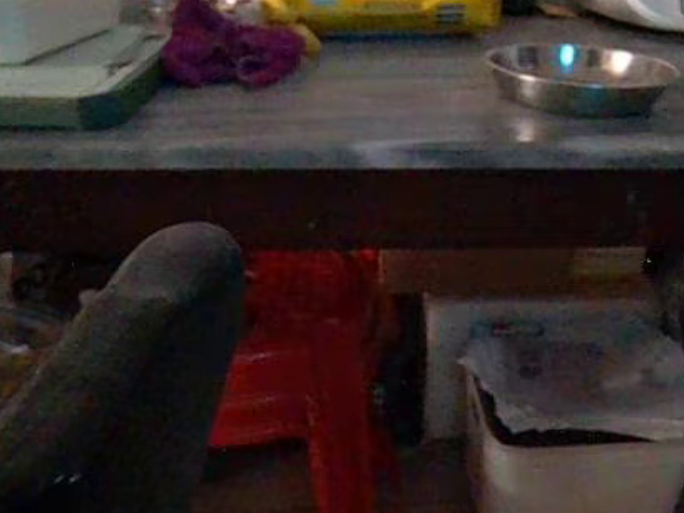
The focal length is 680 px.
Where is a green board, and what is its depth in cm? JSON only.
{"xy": [20, 99], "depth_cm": 43.3}
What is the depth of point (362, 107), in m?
0.522
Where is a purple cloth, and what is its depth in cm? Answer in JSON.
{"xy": [226, 52], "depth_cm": 57.9}
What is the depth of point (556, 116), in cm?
51.2
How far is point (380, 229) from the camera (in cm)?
46.2
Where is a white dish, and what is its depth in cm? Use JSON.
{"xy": [4, 12], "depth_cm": 48.1}
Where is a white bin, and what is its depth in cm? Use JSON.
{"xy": [589, 440], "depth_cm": 90.8}
